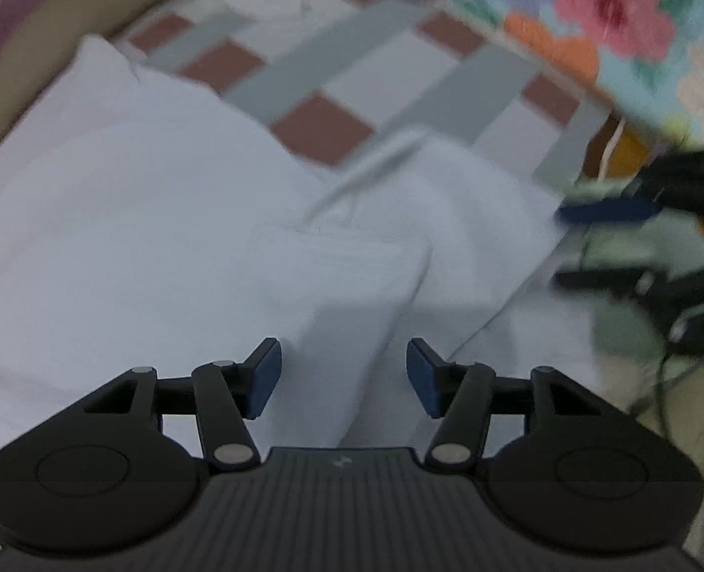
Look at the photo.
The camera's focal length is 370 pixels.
Compute the depth of pixel [565, 35] in camera coordinates. Report lengths in inches. No need to be exact.
about 11 inches
Of the two, pixel [31, 313] and pixel [69, 35], which is closest to the camera?
pixel [31, 313]
Tell me: pixel [503, 37] or pixel [461, 263], which is nearer the camera?
pixel [461, 263]
what's the real distance pixel [565, 35] to pixel [31, 313]
Report lengths in inches. No need to be exact.
about 23 inches
